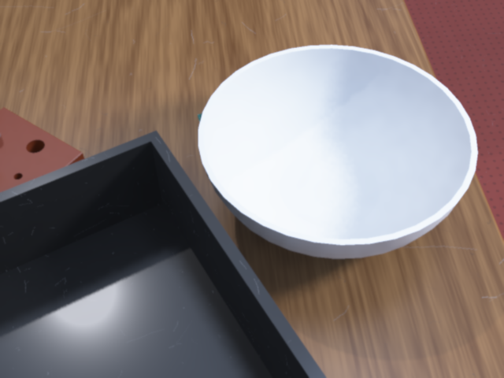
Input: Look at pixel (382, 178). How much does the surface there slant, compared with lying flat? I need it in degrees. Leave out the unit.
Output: 7
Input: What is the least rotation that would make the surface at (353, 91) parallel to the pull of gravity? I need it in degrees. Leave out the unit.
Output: 34
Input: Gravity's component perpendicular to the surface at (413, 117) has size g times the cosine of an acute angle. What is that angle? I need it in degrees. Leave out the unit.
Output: 56
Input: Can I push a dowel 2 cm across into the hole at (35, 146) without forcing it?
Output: No.
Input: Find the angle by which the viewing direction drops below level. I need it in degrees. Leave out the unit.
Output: 50
